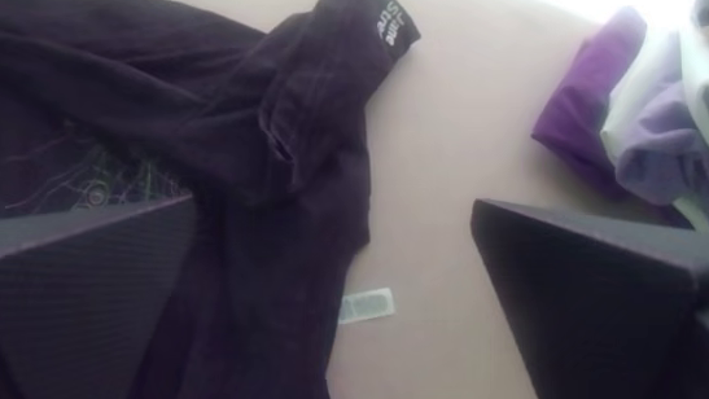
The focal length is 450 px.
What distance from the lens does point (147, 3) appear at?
1.051 feet

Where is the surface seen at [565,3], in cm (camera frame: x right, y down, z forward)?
(21.5, -18.4, 37.7)

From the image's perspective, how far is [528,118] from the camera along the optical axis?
31.2cm

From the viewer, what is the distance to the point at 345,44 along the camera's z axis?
26.8 cm

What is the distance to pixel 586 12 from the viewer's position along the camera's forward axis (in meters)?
0.374

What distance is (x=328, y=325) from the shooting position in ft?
0.760

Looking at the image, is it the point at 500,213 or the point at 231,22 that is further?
the point at 231,22

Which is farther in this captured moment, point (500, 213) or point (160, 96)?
point (160, 96)

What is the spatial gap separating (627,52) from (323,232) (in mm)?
263

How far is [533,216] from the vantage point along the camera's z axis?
8.1 cm

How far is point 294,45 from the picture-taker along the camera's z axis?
0.872ft

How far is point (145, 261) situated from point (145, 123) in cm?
20.4

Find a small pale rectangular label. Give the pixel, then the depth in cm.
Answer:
(366,305), 25.0 cm

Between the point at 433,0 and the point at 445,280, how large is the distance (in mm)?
243

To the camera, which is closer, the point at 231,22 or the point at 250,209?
the point at 250,209

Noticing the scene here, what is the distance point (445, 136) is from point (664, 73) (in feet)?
0.510

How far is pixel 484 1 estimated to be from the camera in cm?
36.3

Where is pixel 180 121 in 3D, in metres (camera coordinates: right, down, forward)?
(-0.106, -0.045, 0.254)
